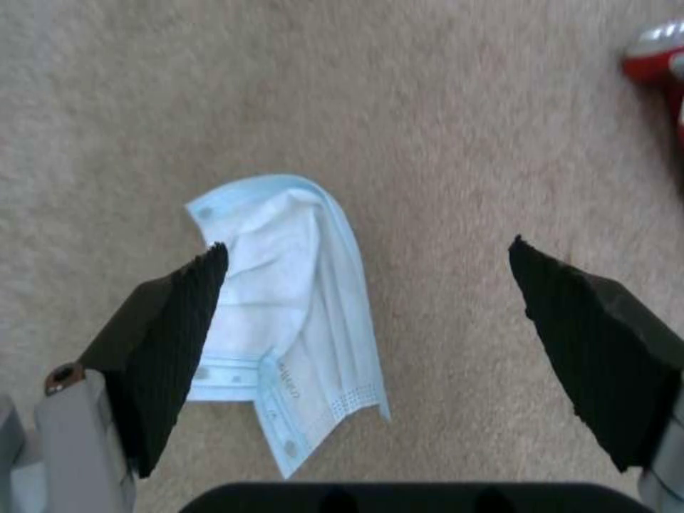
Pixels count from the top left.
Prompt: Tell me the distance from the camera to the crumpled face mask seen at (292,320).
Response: about 167 millimeters

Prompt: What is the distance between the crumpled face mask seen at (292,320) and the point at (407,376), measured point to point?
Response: about 70 millimeters

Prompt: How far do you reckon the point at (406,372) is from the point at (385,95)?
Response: about 122 millimeters

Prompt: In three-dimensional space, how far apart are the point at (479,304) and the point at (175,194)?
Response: about 178 millimeters

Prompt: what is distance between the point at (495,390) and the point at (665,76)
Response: about 172 millimeters

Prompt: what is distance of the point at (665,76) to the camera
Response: about 205 millimeters

